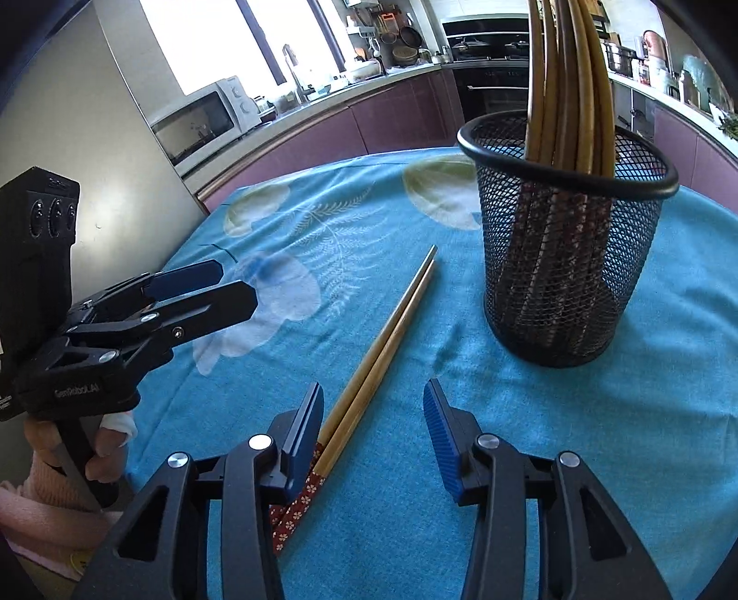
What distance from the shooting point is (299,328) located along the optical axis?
182 mm

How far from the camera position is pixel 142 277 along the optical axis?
0.470 feet

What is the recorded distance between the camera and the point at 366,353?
0.153 m

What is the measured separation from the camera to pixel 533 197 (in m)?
0.064

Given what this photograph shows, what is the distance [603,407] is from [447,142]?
2.280 m

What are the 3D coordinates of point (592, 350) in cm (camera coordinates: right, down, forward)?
(10.2, 1.4, 10.1)

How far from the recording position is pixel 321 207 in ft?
0.893

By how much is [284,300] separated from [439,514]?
0.173 meters

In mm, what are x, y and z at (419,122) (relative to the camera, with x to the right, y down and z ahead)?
(291, -1170, 1370)

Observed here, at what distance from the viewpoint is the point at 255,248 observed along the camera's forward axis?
279 millimetres

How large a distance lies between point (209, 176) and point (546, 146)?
689mm

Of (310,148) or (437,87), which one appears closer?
(310,148)

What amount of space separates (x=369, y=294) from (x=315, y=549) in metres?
0.148

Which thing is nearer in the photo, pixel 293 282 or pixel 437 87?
pixel 293 282

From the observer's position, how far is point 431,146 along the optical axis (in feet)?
5.159

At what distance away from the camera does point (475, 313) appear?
0.477 ft

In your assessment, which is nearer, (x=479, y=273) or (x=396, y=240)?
(x=479, y=273)
